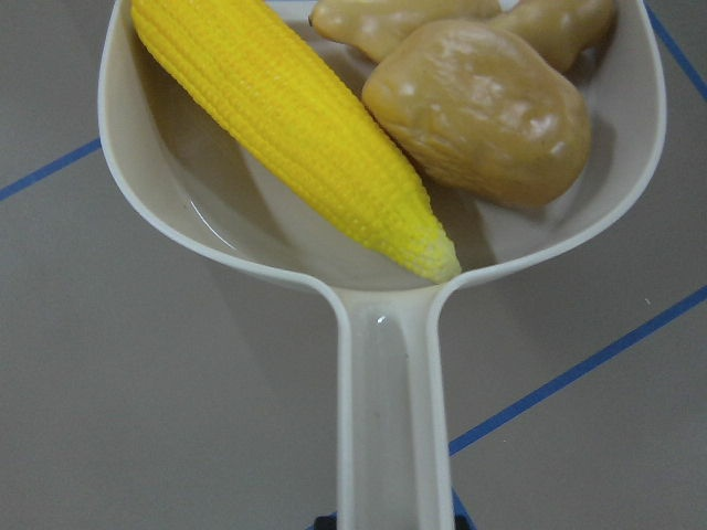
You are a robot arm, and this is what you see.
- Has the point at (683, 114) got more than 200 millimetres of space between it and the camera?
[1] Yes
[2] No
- [1] Yes
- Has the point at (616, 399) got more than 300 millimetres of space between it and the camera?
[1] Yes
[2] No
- [1] Yes
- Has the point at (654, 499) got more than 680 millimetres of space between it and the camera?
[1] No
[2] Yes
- [1] No
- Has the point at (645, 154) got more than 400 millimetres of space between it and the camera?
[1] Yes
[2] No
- [2] No
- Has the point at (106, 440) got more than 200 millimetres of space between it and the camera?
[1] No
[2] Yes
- [2] Yes
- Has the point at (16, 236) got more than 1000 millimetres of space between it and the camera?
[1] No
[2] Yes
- [1] No
